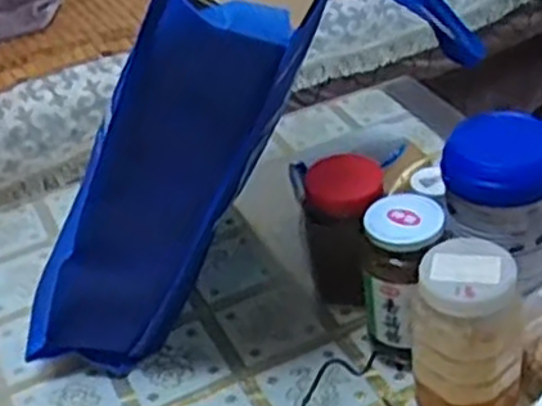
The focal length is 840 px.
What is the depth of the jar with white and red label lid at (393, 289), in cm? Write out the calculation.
Edges: (418, 194), (374, 354)
Real span ≈ 14.2 cm
Span in pixels = √((418 - 374)² + (354 - 194)²) = 166 px
Depth = focal length · real span / span in pixels = 840 · 14.2 / 166 = 71.9 cm
